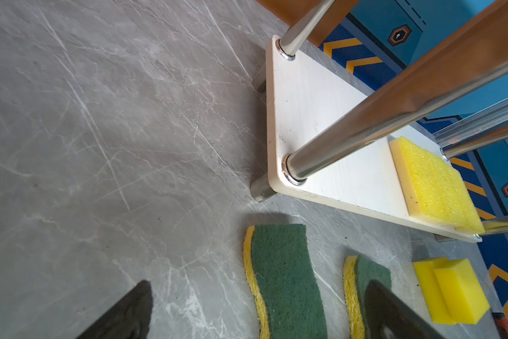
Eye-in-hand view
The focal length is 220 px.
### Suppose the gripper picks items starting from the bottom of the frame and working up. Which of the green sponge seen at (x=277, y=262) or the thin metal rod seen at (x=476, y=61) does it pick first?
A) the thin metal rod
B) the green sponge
B

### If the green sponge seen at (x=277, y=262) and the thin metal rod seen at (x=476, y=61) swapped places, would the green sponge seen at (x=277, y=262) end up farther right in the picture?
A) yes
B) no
A

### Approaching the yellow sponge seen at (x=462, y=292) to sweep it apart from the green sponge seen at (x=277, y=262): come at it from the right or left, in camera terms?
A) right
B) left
B

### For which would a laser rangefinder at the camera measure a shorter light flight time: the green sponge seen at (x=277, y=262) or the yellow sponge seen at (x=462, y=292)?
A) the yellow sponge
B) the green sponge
B

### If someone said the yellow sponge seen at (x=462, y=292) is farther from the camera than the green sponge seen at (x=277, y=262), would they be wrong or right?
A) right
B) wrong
A

